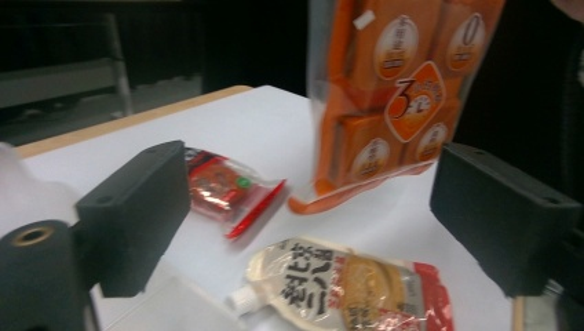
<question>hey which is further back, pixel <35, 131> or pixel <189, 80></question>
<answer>Pixel <189, 80></answer>
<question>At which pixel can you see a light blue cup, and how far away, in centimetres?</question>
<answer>No light blue cup in this image</answer>
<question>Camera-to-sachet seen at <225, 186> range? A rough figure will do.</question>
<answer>32 centimetres</answer>
